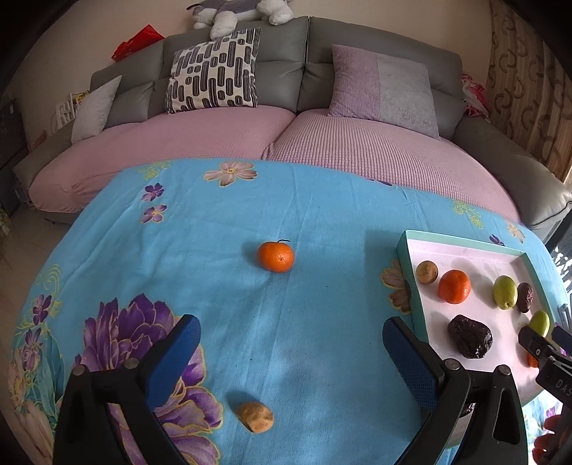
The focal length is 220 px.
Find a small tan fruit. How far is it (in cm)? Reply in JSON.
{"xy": [256, 417], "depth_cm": 11.7}
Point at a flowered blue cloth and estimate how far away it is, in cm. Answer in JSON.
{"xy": [215, 222], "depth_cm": 25.9}
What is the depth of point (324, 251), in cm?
24.0
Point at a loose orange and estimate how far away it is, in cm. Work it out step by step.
Pixel: (275, 257)
Edge pixels: (257, 259), (294, 254)
Size in pixels = √((294 - 257)² + (259 - 254)²) = 37 px
Actual size ≈ 3.6 cm
Distance from the camera = focal length · actual size / size in pixels = 220 · 3.6 / 37 = 21.4 cm
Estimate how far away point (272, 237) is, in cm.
25.0
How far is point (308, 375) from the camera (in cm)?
15.4
